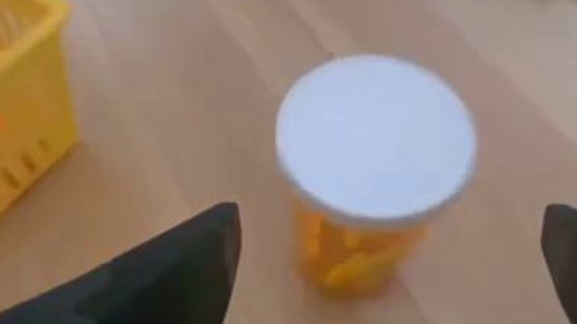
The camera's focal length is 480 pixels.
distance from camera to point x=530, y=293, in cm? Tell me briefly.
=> Along the camera's viewing axis, point x=530, y=293 is 15.7 cm out.
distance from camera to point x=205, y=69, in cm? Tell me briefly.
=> Along the camera's viewing axis, point x=205, y=69 is 20.8 cm out.
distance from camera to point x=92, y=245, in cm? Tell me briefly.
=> Along the camera's viewing axis, point x=92, y=245 is 16.7 cm out.
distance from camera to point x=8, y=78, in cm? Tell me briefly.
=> Along the camera's viewing axis, point x=8, y=78 is 13.6 cm out.
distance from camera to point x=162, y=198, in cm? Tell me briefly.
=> Along the camera's viewing axis, point x=162, y=198 is 17.7 cm out.
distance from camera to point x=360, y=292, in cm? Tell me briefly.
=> Along the camera's viewing axis, point x=360, y=292 is 15.7 cm out.
